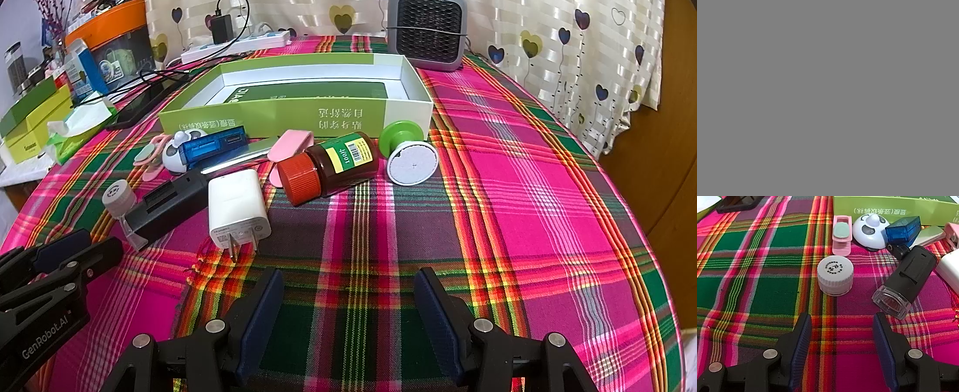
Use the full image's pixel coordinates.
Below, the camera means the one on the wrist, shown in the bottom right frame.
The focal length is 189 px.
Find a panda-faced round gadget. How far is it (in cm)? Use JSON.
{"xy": [870, 231], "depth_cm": 17.3}
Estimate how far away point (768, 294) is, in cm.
14.3
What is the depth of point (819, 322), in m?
0.127
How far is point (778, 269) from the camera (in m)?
0.162
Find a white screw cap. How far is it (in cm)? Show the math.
Pixel: (835, 275)
Edges: (835, 255), (835, 296)
Size in the image = 296 - 255 = 41 px
True size ≈ 3.1 cm
Depth = focal length × true size / size in the image = 189 × 3.1 / 41 = 14.3 cm
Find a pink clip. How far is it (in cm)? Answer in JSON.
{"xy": [842, 235], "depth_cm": 16.0}
